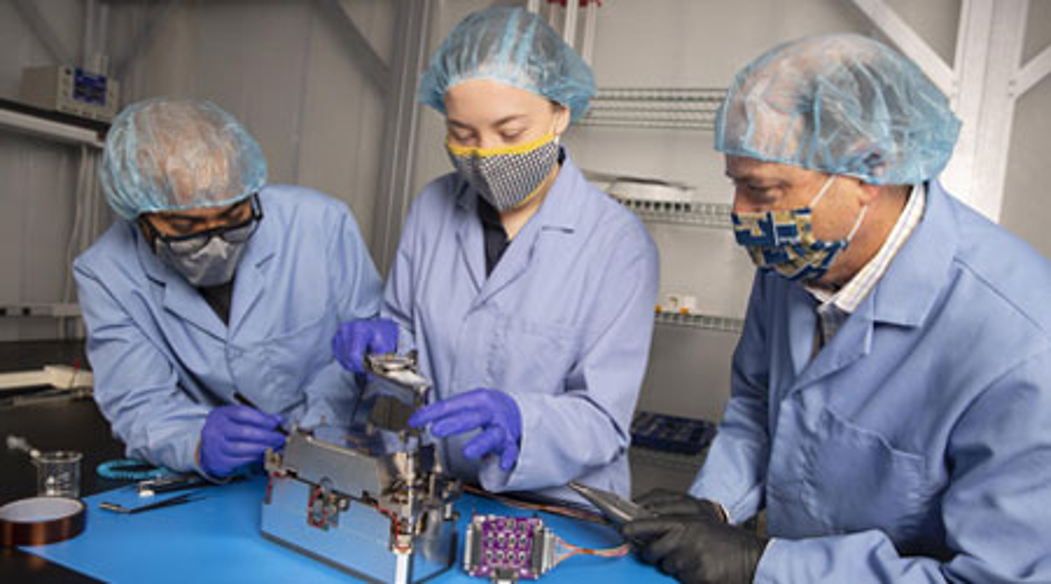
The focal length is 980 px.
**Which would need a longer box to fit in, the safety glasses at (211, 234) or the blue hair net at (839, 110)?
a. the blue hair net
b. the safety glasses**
a

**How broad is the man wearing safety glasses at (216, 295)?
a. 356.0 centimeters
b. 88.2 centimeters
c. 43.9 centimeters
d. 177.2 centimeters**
c

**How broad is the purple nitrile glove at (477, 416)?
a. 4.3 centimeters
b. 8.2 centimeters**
b

